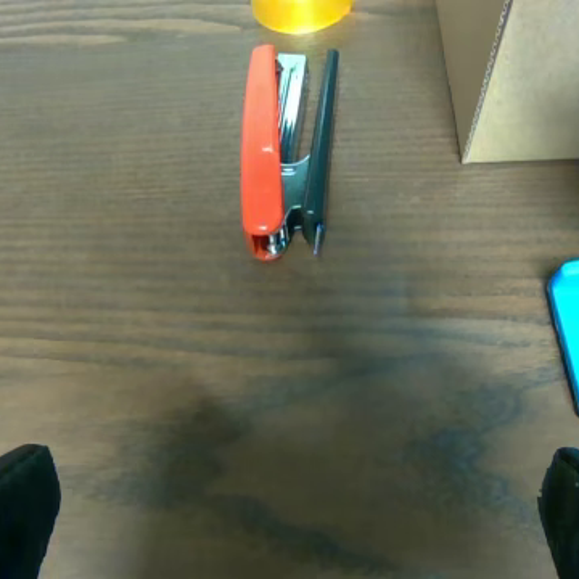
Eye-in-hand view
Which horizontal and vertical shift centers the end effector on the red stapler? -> 0.004 meters to the left and 0.022 meters up in the gripper's frame.
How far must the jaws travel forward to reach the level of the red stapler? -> Roughly 0.127 meters.
